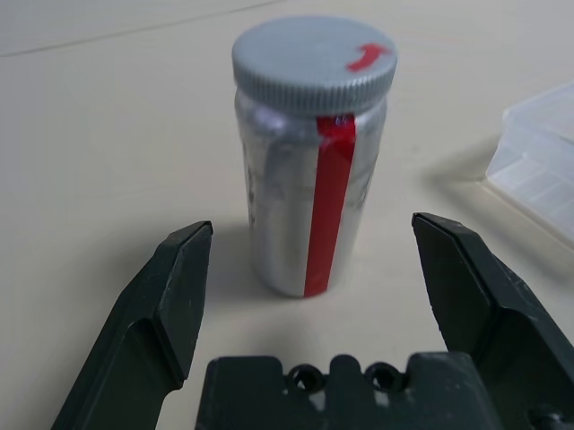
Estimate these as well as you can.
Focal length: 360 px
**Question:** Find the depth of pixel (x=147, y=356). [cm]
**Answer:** approx. 7.9 centimeters

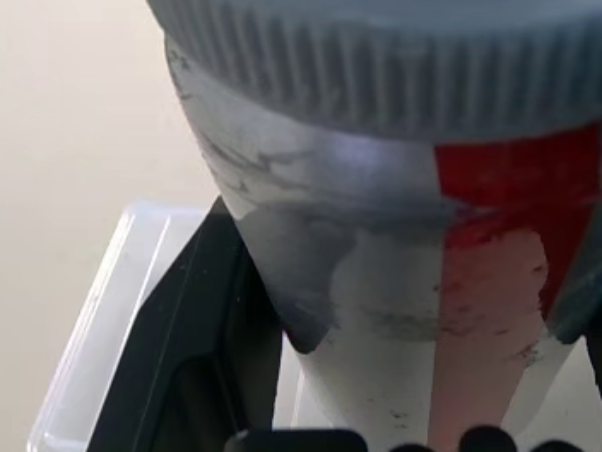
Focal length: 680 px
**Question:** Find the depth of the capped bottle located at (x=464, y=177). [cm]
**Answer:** approx. 5.4 centimeters

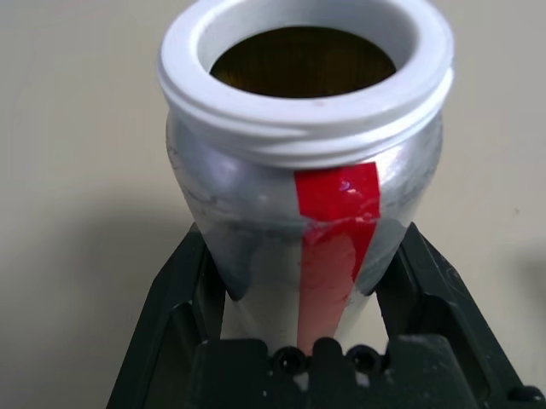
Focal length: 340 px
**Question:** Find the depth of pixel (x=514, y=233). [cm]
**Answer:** approx. 15.7 centimeters

